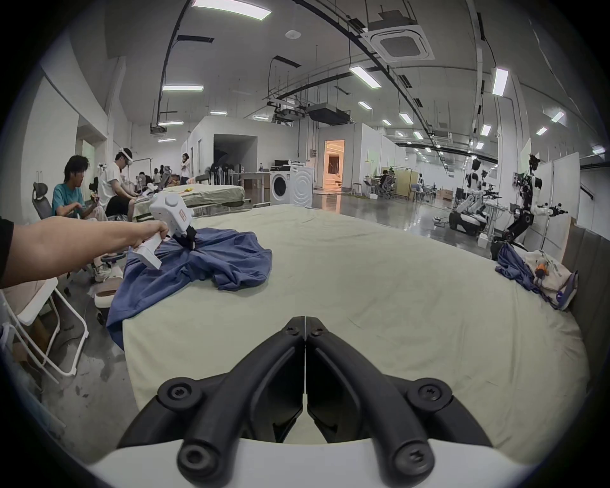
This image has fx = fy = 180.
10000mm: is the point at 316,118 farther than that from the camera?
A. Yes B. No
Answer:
B. No
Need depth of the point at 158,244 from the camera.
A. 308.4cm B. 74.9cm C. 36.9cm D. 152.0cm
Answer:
C. 36.9cm
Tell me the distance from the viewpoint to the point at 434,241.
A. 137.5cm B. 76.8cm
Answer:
B. 76.8cm
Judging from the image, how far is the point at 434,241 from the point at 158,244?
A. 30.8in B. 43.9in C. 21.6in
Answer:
B. 43.9in
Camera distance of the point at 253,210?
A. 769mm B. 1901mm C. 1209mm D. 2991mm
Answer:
C. 1209mm
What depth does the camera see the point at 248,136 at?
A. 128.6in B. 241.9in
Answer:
B. 241.9in
